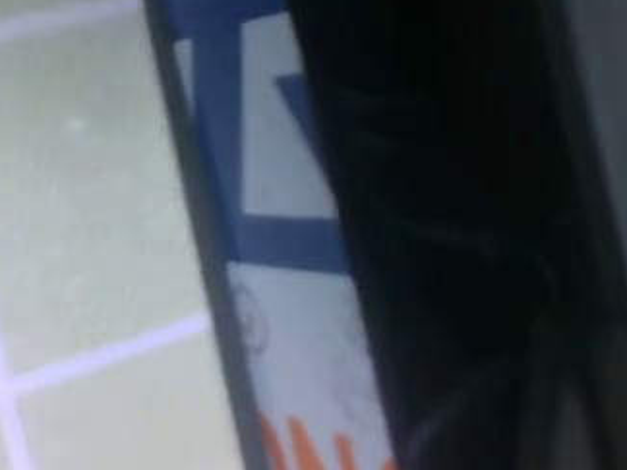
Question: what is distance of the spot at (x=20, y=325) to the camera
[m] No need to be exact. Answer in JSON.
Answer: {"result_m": 0.16}

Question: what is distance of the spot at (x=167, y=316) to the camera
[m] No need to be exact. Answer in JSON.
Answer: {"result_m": 0.17}

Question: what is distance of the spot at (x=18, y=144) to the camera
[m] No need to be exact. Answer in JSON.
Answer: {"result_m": 0.16}

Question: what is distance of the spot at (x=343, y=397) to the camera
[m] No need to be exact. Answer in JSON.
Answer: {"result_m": 0.15}

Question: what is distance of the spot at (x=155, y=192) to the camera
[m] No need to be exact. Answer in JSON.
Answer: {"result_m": 0.17}

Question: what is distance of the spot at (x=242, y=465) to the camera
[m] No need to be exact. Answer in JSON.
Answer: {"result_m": 0.18}

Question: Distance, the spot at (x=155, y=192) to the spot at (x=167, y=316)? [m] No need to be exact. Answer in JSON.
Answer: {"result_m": 0.02}

